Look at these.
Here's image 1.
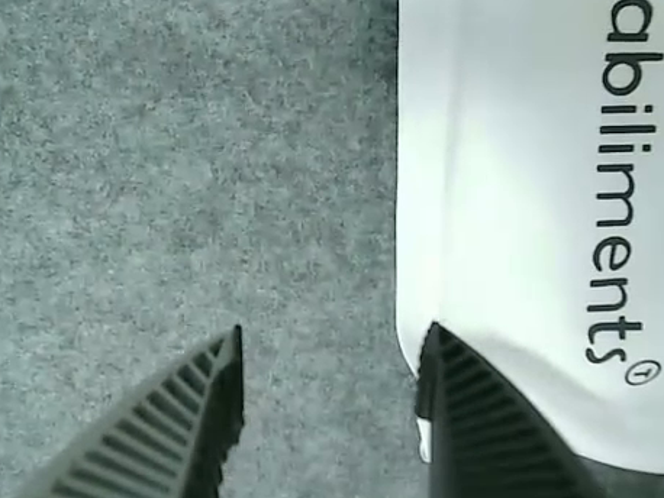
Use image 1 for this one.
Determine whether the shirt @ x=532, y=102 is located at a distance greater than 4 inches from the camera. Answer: Yes.
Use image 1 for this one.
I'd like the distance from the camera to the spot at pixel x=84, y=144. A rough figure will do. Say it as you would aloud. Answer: Eight inches.
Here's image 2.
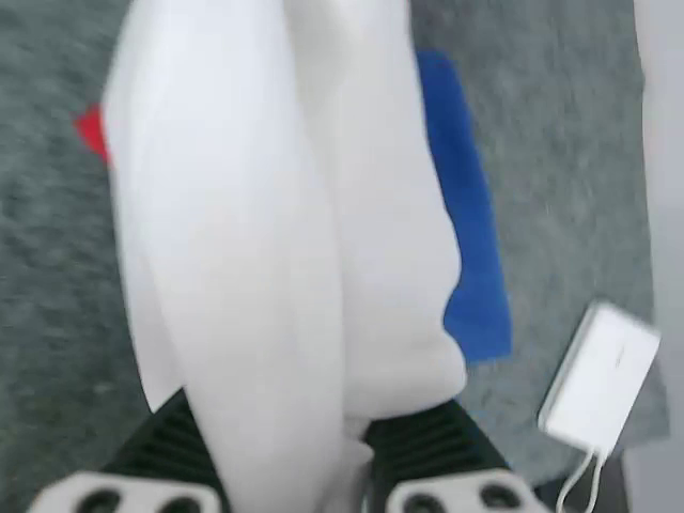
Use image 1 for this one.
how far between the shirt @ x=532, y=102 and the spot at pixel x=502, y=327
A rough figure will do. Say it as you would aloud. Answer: Three inches.
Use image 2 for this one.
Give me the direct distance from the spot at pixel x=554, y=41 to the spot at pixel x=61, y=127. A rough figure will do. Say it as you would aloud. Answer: Thirteen inches.
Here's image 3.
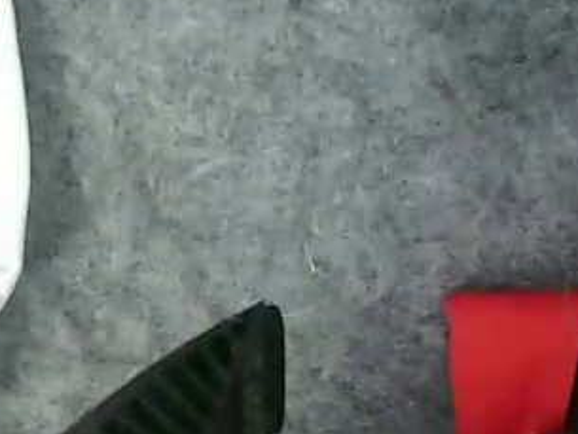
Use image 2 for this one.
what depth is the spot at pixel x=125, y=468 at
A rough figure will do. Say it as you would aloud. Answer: Three inches.
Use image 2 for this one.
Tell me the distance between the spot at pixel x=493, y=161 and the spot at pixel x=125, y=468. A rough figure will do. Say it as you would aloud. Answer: Twelve inches.
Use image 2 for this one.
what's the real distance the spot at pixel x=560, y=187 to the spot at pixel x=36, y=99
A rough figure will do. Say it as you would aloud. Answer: Thirteen inches.
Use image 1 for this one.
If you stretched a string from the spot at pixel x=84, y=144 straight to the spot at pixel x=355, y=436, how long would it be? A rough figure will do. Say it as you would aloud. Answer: Six inches.
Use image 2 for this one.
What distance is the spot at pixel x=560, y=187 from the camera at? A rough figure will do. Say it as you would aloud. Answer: Fourteen inches.
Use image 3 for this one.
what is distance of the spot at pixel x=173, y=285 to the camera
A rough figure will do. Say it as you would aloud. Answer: Seven inches.
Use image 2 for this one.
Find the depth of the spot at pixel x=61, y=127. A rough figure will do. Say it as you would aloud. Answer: Ten inches.
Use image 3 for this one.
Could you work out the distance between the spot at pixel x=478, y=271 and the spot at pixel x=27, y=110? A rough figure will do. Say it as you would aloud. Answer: Four inches.
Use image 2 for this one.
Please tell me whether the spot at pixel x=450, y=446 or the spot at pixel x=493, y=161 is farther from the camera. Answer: The spot at pixel x=493, y=161.
